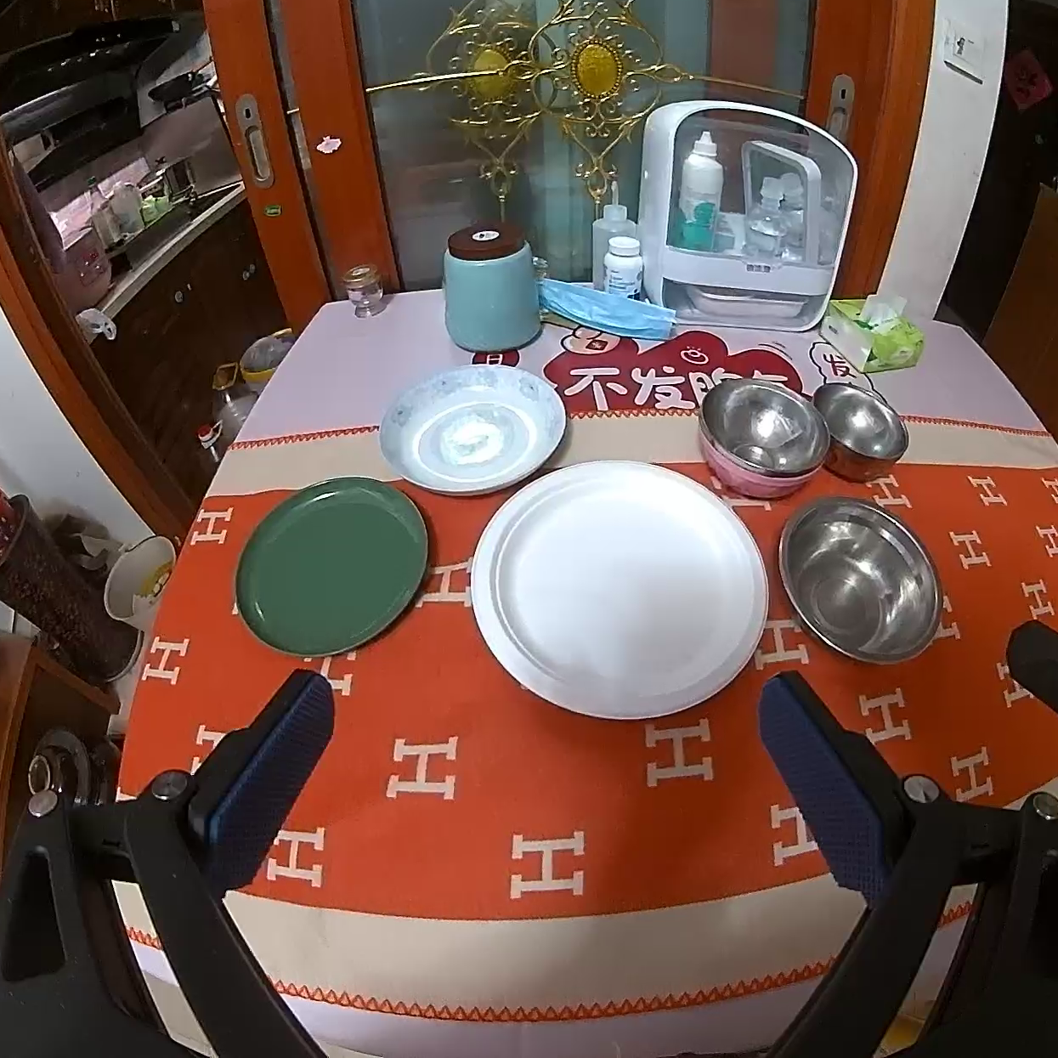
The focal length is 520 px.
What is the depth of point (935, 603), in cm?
32.0
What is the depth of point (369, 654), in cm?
36.9
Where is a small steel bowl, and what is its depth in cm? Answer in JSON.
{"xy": [862, 584], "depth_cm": 38.3}
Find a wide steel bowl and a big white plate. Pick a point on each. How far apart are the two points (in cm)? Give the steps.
Wide steel bowl: at (758, 427), depth ≈ 44.5 cm
Big white plate: at (617, 584), depth ≈ 39.8 cm
Difference across the image ≈ 19.6 cm
Depth difference = 44.5 − 39.8 = 4.7 cm
Distance = √(difference across the image² + depth difference²) = √(19.6² + 4.7²) = 20.2 cm
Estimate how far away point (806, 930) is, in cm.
23.3
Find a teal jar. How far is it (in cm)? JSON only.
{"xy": [489, 262], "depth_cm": 50.1}
